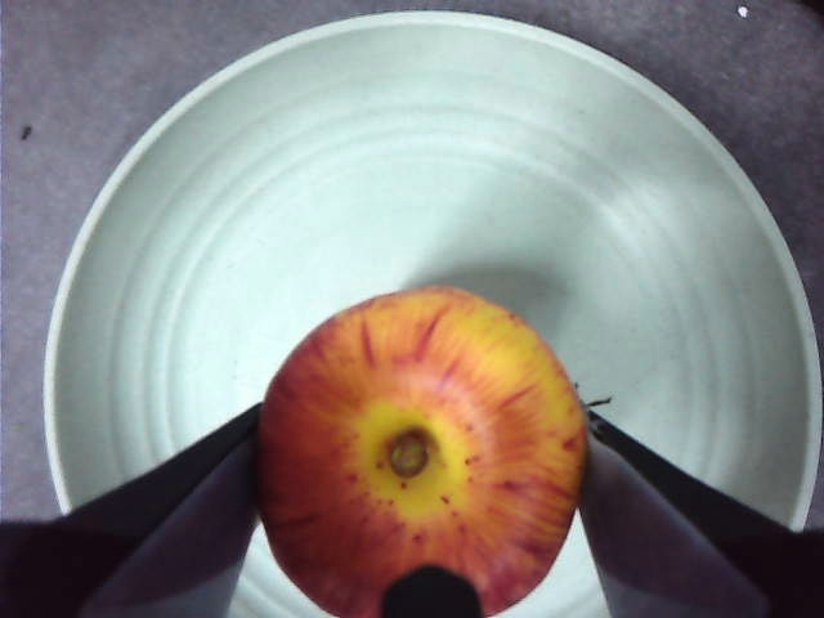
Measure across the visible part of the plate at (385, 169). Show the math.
True size ~ 18.6 cm
Edge pixels: (69, 257), (796, 275)
Size in the image = sqrt((796 - 69)**2 + (275 - 257)**2) = 727 px
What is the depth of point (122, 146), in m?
0.183
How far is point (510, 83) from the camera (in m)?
0.153
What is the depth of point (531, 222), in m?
0.166
